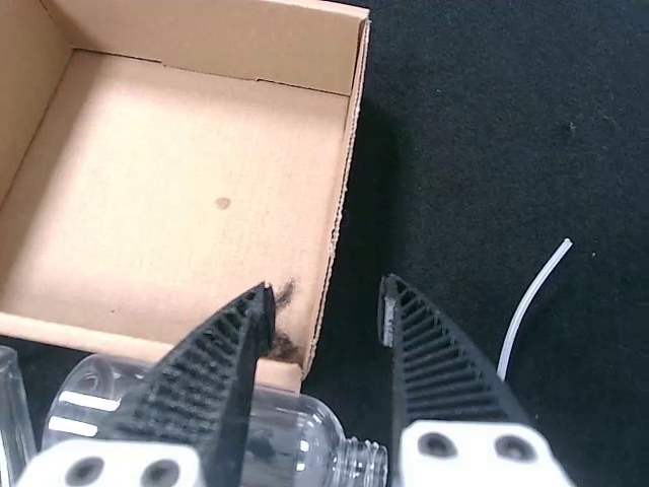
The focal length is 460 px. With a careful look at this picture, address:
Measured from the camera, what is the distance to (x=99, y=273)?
202 mm

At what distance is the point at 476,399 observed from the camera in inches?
3.55

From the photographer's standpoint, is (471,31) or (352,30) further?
(471,31)

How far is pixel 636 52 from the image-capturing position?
24.5cm

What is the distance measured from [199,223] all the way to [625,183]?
200 mm

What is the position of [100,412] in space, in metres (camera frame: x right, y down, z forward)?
(-0.074, 0.059, 0.156)

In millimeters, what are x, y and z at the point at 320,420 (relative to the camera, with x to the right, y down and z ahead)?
(1, 64, 161)

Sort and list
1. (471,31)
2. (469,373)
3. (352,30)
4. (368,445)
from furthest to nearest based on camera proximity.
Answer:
(471,31), (352,30), (368,445), (469,373)

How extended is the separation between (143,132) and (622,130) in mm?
235

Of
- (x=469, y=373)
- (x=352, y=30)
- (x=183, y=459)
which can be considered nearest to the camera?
(x=183, y=459)

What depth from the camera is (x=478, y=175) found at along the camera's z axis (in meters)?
0.22

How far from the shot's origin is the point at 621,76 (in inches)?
9.40

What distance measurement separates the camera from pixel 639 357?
0.19m

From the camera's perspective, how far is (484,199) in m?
0.21

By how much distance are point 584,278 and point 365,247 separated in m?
0.10

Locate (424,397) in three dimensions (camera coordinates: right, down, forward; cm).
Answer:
(2.1, 3.2, 9.2)

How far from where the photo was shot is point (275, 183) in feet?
0.71

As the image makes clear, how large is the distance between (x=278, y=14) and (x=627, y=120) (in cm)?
17.7

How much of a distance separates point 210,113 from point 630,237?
0.20 m

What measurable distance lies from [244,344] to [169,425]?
0.03 meters

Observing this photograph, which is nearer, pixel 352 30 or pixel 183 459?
pixel 183 459

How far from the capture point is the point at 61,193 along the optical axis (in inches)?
8.47

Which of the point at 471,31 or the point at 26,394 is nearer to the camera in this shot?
the point at 26,394
